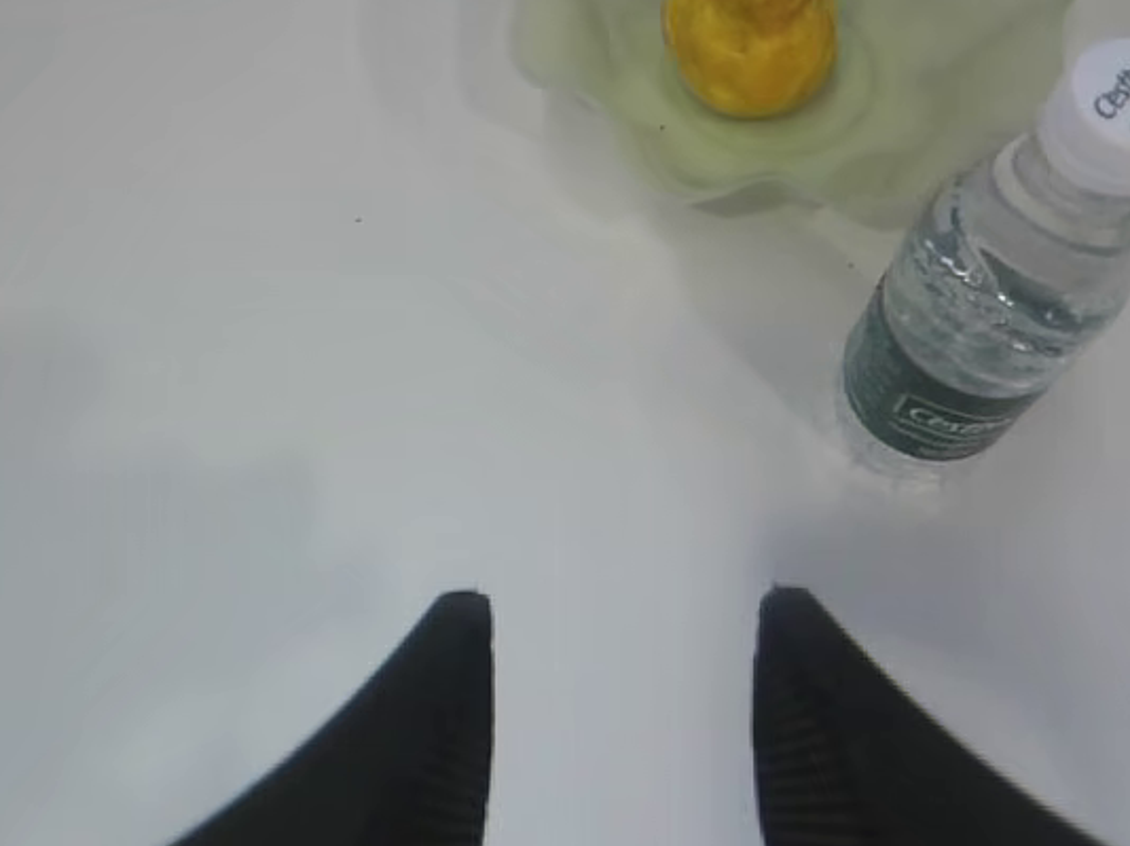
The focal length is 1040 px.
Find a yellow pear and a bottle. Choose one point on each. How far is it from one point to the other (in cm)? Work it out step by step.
Yellow pear: pixel (748, 11), depth ≈ 38.3 cm
Bottle: pixel (1016, 267), depth ≈ 25.9 cm
Difference in the image plane ≈ 11.9 cm
Depth difference = 38.3 - 25.9 = 12.4 cm
Straight-line distance = √(difference in the image plane² + depth difference²) = √(11.9² + 12.4²) = 17.2 cm
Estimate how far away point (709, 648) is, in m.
0.350
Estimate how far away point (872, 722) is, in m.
0.088
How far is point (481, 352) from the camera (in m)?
0.395
